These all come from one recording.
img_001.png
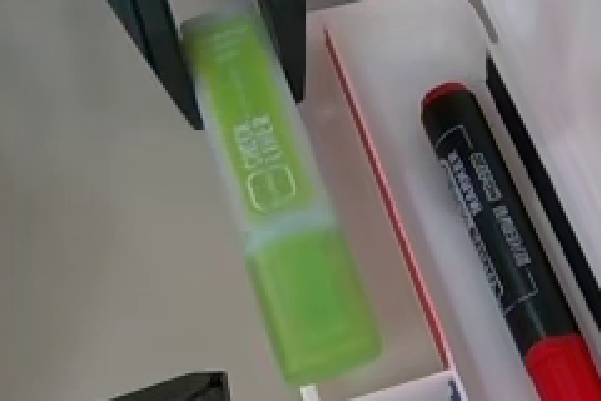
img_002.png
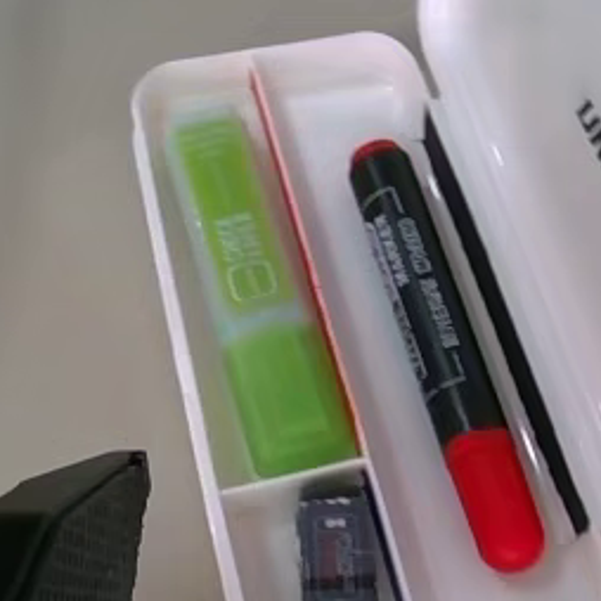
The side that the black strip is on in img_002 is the right.
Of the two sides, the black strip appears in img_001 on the right.
